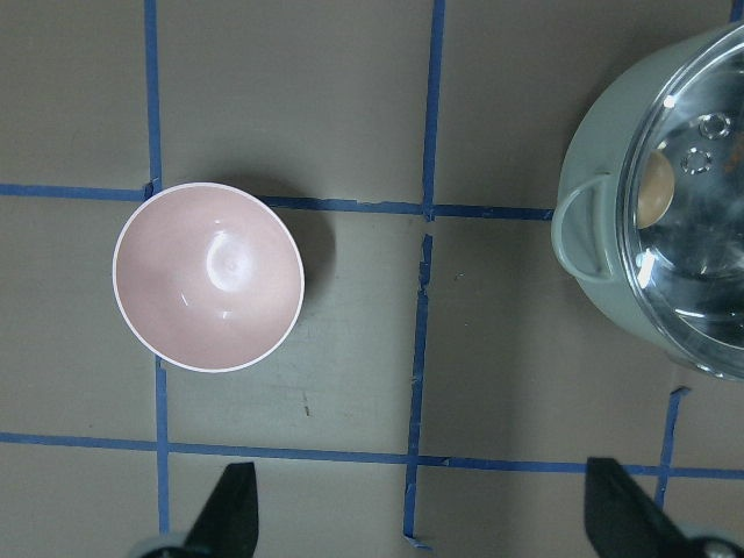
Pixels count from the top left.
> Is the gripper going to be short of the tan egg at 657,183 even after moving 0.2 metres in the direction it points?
yes
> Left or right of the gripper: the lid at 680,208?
right
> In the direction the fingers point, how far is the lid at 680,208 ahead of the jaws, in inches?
about 11 inches
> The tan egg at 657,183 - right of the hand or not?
yes
